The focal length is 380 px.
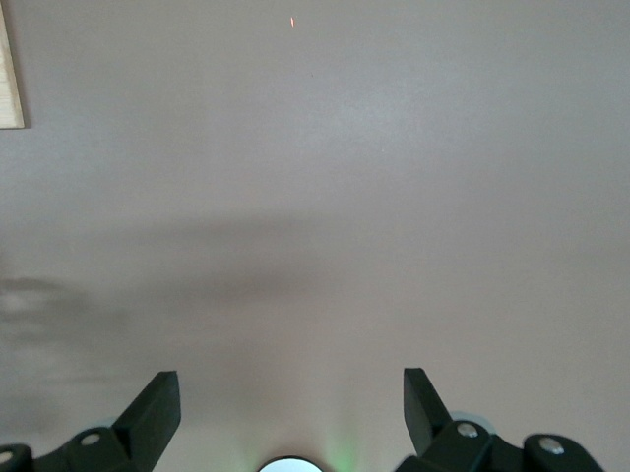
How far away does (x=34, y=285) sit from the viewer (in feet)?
2.078

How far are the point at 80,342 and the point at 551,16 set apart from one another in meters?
0.915

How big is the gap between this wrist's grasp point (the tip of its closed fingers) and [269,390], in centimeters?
55.9

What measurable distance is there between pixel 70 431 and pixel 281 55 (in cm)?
75.1

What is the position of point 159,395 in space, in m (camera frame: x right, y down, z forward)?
(-0.055, 0.055, 0.132)

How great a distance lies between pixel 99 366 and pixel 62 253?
0.209 m

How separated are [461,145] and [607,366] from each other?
477 millimetres

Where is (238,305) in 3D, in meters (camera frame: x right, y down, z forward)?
(-0.133, 0.114, 0.642)

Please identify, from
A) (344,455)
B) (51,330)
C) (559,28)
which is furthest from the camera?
(344,455)

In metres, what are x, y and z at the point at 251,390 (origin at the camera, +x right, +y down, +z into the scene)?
(-0.117, 0.273, 0.674)

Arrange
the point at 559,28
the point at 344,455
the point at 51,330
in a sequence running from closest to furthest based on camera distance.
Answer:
the point at 559,28
the point at 51,330
the point at 344,455

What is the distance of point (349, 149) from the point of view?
59.2 cm

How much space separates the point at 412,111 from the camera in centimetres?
58.0

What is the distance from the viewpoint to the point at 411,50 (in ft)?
1.846

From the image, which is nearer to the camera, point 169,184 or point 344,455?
point 169,184

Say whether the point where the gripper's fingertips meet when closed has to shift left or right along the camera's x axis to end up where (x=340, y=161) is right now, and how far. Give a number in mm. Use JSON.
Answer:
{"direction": "right", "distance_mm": 46}

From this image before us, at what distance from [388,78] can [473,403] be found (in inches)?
22.75

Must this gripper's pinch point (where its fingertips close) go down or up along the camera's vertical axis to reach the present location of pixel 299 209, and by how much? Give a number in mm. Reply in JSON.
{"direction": "up", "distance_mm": 104}

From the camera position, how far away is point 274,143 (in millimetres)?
589

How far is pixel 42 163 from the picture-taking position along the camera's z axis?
593mm

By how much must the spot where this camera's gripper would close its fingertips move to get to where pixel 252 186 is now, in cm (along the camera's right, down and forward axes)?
(-9.2, -14.1, 43.9)

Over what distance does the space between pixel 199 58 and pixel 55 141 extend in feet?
0.853

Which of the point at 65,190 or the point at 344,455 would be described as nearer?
the point at 65,190

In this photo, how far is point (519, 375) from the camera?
66.9 centimetres

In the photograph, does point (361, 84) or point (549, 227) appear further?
point (549, 227)

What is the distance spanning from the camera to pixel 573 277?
0.634m

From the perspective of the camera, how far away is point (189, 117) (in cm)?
58.1
